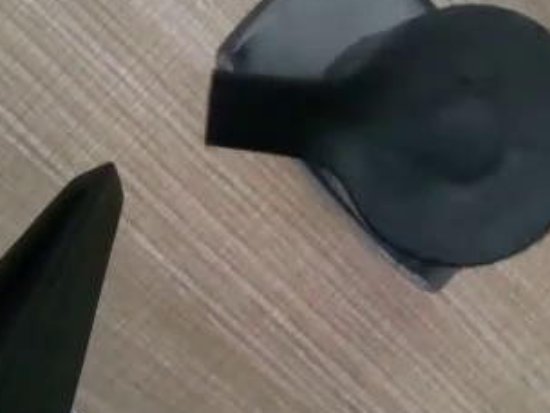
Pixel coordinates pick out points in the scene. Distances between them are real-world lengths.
> Could you work out the distance between the spot at pixel (549,375) and the spot at pixel (549,288)?
I get 34 mm.
> How far is the spot at pixel (252,281) from me, looking through this camera?
It's roughly 204 mm from the lens.
> Depth reading at the spot at pixel (549,375)?
215 mm or so.
> How much distance separates the camera from the spot at pixel (549,288)?
Looks like 210 mm.
> What is the distance between the camera and the spot at pixel (529,393)?
216 mm from the camera.
> If you measured straight from the spot at pixel (252,281) to the spot at pixel (203,326) with a ruler, what would you get?
Roughly 24 mm.
